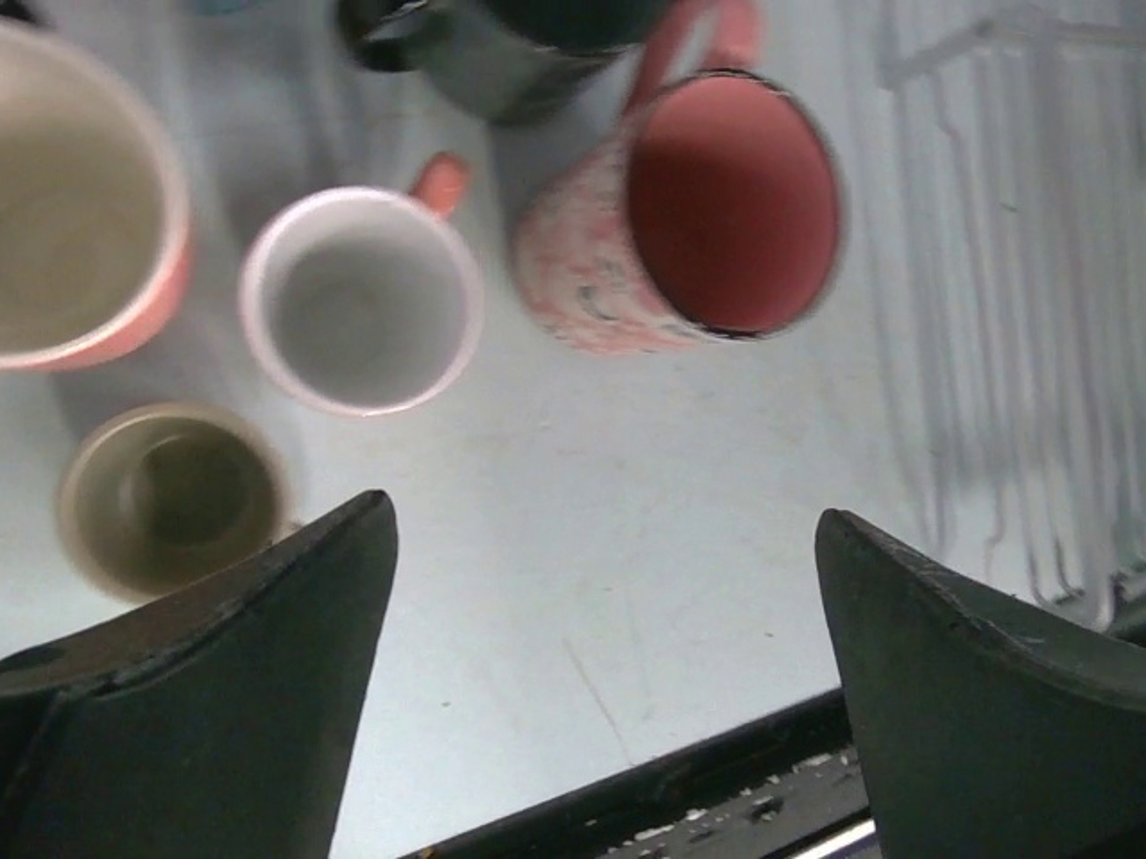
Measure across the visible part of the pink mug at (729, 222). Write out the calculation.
True size ≈ 8.9 cm
Opposite edges: (610, 137), (823, 289)
Size in the image = sqrt((823 - 610)^2 + (289 - 137)^2) = 262 px
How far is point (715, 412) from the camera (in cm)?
38.4
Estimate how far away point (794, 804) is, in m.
0.41
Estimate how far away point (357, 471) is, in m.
0.32
